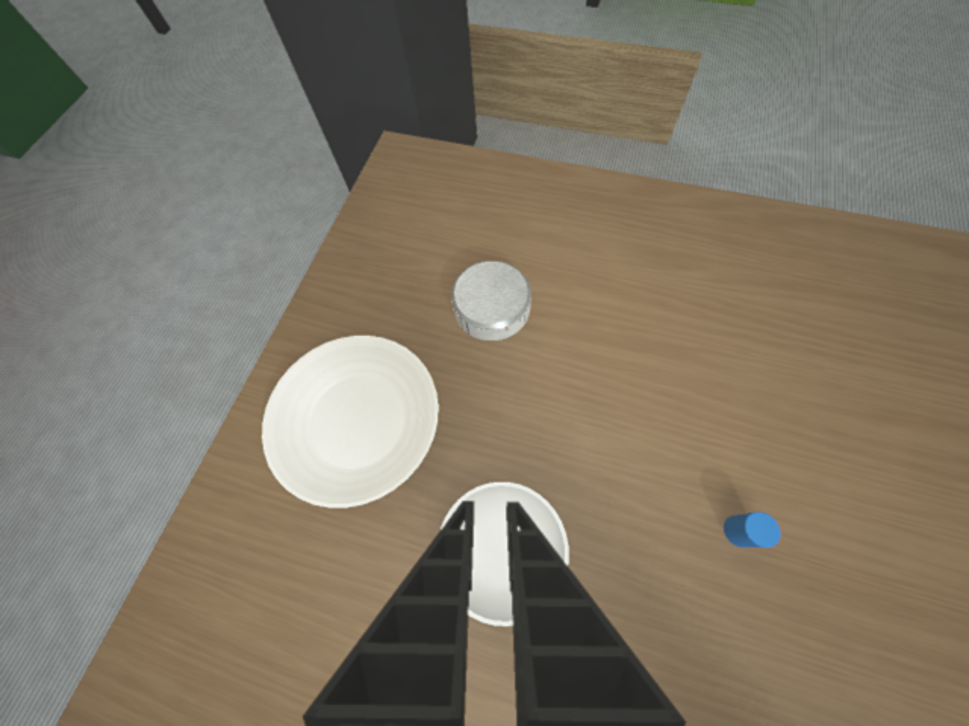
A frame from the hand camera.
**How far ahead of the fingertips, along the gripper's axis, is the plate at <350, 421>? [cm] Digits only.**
25.2

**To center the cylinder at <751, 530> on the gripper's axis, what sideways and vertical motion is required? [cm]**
21.0 right / 16.4 down

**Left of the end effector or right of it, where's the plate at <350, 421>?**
left

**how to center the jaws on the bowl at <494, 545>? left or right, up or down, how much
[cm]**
0.6 right / 20.7 down

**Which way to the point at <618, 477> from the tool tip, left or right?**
right

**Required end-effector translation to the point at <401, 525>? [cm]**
7.9 left / 20.3 down / 17.7 forward

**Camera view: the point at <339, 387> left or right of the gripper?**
left

